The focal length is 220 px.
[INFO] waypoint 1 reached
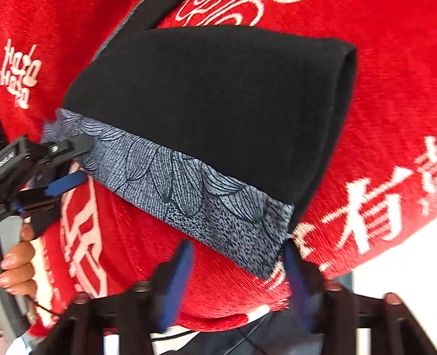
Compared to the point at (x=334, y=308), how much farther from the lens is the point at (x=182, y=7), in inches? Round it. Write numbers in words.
six inches
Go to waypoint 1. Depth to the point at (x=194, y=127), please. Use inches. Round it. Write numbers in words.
six inches
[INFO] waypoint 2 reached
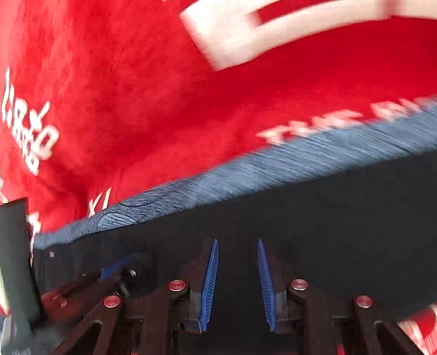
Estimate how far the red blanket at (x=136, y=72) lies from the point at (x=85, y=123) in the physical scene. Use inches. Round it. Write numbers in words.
four inches
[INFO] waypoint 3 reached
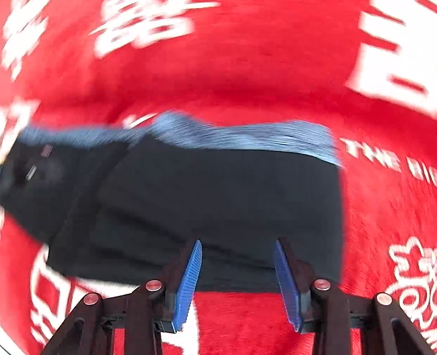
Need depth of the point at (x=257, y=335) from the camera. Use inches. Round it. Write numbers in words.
seven inches
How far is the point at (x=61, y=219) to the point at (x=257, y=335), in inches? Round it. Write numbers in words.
twelve inches
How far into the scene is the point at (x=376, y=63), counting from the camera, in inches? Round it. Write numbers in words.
eight inches
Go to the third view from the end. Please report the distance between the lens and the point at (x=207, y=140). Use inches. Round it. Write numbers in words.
five inches
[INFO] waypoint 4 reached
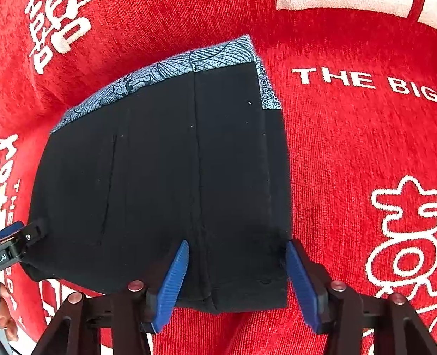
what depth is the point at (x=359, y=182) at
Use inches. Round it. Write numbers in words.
six inches
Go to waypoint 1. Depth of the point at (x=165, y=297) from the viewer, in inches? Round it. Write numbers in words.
three inches
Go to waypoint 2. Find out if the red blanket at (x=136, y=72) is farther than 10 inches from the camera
no
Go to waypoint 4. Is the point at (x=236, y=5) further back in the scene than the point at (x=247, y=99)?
yes
